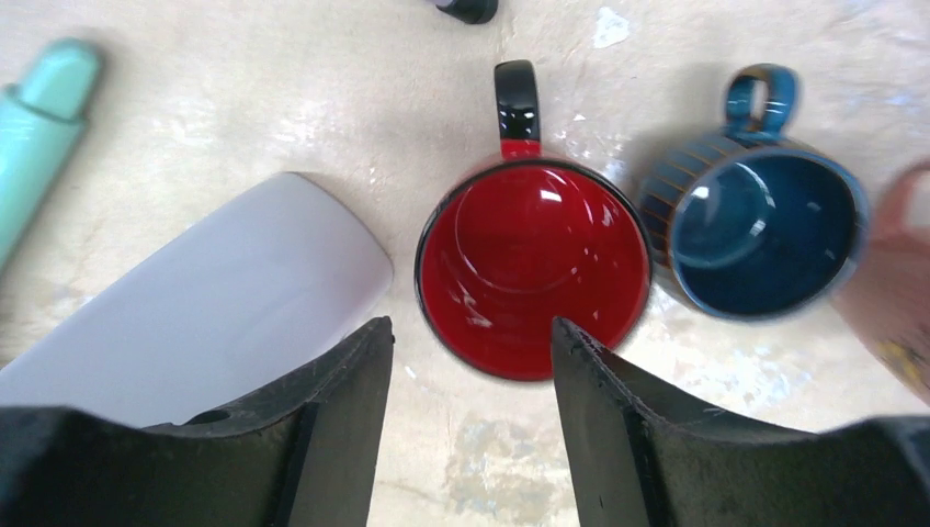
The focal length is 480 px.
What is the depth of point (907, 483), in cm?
3.1
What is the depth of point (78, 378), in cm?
12.6
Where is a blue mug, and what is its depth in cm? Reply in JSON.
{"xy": [758, 231], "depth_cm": 24.3}
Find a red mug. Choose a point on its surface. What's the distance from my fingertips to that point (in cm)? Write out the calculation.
Where the fingertips would meet: at (467, 354), depth ≈ 14.8 cm
Red mug: at (534, 265), depth ≈ 25.6 cm
Forward = object depth − fingertip depth = 25.6 − 14.8 = 10.8 cm
Right of the fingertips ≈ 3.4 cm
Down from the fingertips ≈ -2.9 cm
Straight-line distance = √(forward² + right² + down²) = √(10.8² + 3.4² + (-2.9)²) = 11.7 cm
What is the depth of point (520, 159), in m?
0.162
